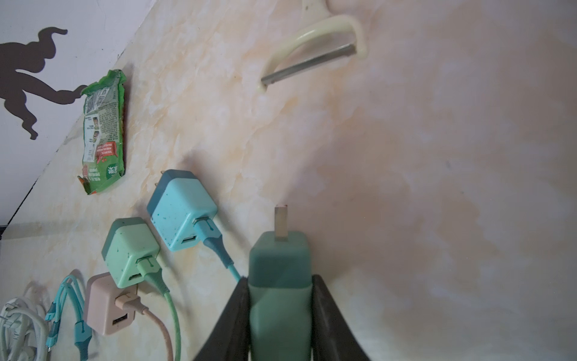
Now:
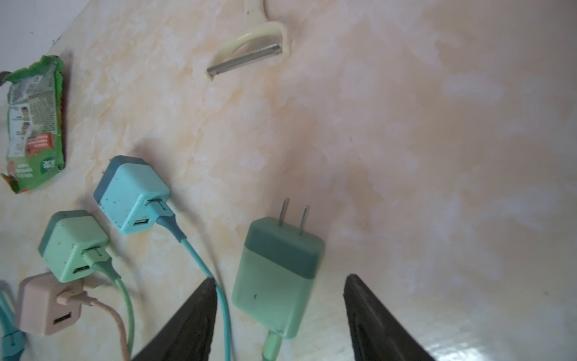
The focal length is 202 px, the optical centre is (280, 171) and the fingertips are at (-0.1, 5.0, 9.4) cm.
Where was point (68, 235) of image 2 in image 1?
[125, 243]
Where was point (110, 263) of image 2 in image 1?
[160, 275]
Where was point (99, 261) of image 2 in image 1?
[150, 272]
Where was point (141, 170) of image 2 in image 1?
[189, 186]
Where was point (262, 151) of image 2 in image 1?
[320, 173]
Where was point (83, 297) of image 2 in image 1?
[137, 304]
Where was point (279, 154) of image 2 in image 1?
[343, 178]
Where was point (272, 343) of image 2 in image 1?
out of view
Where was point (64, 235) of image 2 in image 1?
[122, 243]
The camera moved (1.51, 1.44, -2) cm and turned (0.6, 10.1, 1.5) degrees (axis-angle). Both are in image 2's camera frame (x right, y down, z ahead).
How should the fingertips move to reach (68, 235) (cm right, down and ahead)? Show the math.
Same point in image 1: (125, 243)
Lens distortion: small
Without the rotation = (125, 243) rotated by (-0.6, -10.1, -1.5) degrees = (60, 264)
Shift in y = 264 - 235 = 29 px
Pixels from centre = 264 - 171 = 93 px
Depth = (focal length * move down - pixels from centre * move ahead) / shift = (202 * 1.44 - 93 * (-2)) / 29 = (290.88 - (-186)) / 29 = 476.88 / 29 = 16.4 cm
Right of the camera ≈ -17.2 cm
Down from the camera ≈ 4.9 cm
Offset = (right, down, depth) - fingertips = (-17.2, 4.9, 16.4) - (-0.1, 5.0, 9.4) = (-17.1, -0.1, 7.0) cm
Between the fingers? no
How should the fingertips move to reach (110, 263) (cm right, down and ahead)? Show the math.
Same point in image 1: (160, 275)
Lens distortion: small
Without the rotation = (160, 275) rotated by (-0.6, -10.1, -1.5) degrees = (108, 296)
Shift in y = 296 - 263 = 33 px
Pixels from centre = 296 - 171 = 125 px
Depth = (focal length * move down - pixels from centre * move ahead) / shift = (202 * 1.44 - 125 * (-2)) / 33 = (290.88 - (-250)) / 33 = 540.88 / 33 = 16.4 cm
Right of the camera ≈ -13.7 cm
Down from the camera ≈ 7.0 cm
Offset = (right, down, depth) - fingertips = (-13.7, 7.0, 16.4) - (-0.1, 5.0, 9.4) = (-13.6, 2.0, 7.0) cm
Between the fingers? no
